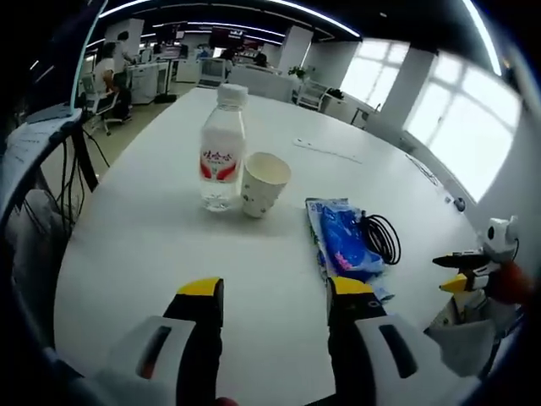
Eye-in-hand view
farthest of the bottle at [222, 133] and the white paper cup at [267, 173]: The white paper cup
